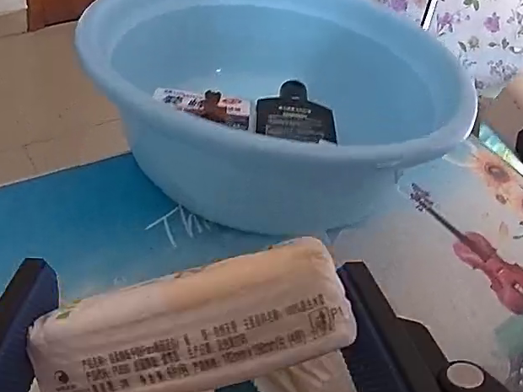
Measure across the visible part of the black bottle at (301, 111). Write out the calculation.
True size ≈ 5.8 cm
Opposite edges: (255, 110), (331, 112)
Size in pixels = √((331 - 255)² + (112 - 110)²) = 76 px
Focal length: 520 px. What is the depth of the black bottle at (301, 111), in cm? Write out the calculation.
Depth = focal length · true size / size in pixels = 520 · 5.8 / 76 = 39.7 cm
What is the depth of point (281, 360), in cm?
9.0
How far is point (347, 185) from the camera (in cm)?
26.0
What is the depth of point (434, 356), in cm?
7.8
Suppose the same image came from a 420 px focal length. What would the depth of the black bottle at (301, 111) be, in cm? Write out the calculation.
Depth = focal length · true size / size in pixels = 420 · 5.8 / 76 = 32.1 cm
